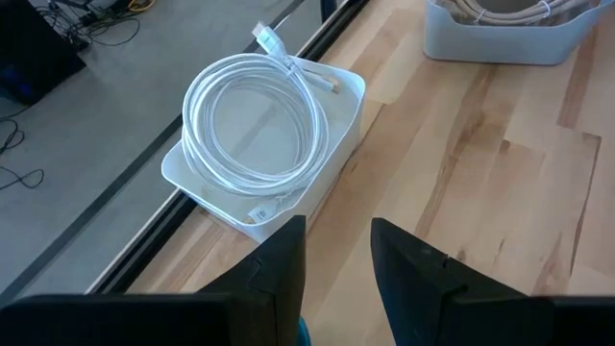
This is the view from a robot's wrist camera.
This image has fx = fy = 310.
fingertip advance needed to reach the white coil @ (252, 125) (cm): 29.6
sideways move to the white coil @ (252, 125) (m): 0.085 left
